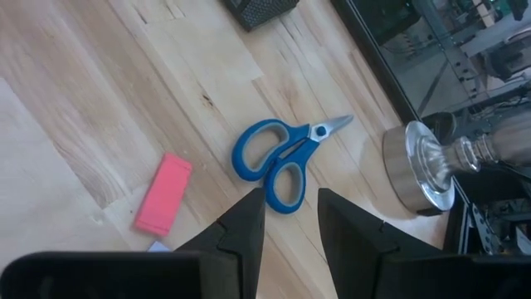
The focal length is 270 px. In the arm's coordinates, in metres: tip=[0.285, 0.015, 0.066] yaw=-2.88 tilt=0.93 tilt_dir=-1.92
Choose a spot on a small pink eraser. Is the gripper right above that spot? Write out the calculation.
Small pink eraser: pixel (158, 213)
Where the gripper would land: (200, 217)
Gap right in the picture ~ -0.028 m
Gap up in the picture ~ -0.001 m
Picture right, in the arm's axes = (cos(yaw), sin(yaw)) = (cos(-2.88), sin(-2.88)) = (-0.966, -0.259)
Picture up, in the arm's axes = (-sin(yaw), cos(yaw)) = (0.259, -0.966)
Move = gap right * picture right + gap up * picture up = -0.028 * (-0.966, -0.259) + (-0.001) * (0.259, -0.966) = (0.027, 0.008) m
New position = tip + move = (0.285, 0.015) + (0.027, 0.008) = (0.312, 0.023) m
Distance to move = sqrt(0.027**2 + 0.008**2) = 0.028 m
Lined up (within 0.02 m)? 0.028 >= 0.02, so no
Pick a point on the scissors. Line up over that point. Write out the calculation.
Scissors: pixel (304, 136)
Where the gripper would land: (200, 217)
Gap right in the picture ~ 0.095 m
Gap up in the picture ~ 0.079 m
Picture right, in the arm's axes = (cos(yaw), sin(yaw)) = (cos(-2.88), sin(-2.88)) = (-0.966, -0.259)
Picture up, in the arm's axes = (-sin(yaw), cos(yaw)) = (0.259, -0.966)
Move = gap right * picture right + gap up * picture up = 0.095 * (-0.966, -0.259) + 0.079 * (0.259, -0.966) = (-0.071, -0.101) m
New position = tip + move = (0.285, 0.015) + (-0.071, -0.101) = (0.214, -0.086) m
Distance to move = sqrt((-0.071)**2 + (-0.101)**2) = 0.123 m
Lined up before the move (within 0.02 m)? 0.123 >= 0.02, so no
